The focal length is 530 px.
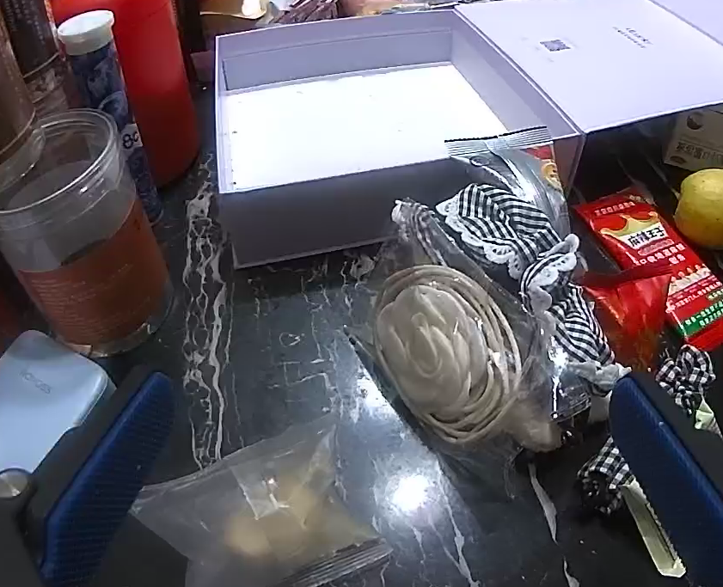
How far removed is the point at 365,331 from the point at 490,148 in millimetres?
124

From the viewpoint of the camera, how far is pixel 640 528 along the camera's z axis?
203 millimetres

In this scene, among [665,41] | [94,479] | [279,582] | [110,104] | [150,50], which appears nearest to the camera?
[94,479]

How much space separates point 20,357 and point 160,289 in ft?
0.29

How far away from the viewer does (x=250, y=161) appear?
0.37 m

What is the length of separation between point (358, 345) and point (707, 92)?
1.024 ft

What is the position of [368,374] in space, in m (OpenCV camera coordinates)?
(0.003, 0.041, 0.268)

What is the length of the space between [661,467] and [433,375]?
148mm

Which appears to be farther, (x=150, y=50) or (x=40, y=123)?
(x=150, y=50)

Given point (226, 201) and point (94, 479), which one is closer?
point (94, 479)

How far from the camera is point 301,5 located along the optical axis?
42.2 centimetres

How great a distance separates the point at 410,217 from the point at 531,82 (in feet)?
0.56

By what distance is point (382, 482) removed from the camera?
231 mm

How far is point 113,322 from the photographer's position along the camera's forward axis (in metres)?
0.26

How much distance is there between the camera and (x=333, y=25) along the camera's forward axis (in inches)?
16.53

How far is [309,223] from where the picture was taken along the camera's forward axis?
299 mm

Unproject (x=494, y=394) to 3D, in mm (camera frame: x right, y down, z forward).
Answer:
(55, 43, 214)

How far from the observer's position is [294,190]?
27.8 cm

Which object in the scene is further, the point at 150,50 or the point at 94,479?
the point at 150,50

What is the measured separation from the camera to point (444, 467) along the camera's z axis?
0.770 feet

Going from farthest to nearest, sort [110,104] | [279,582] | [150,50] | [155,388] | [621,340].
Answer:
1. [150,50]
2. [110,104]
3. [621,340]
4. [279,582]
5. [155,388]

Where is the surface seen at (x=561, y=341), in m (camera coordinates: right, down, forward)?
(0.081, 0.021, 0.203)

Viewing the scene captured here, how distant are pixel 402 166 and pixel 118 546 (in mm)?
245
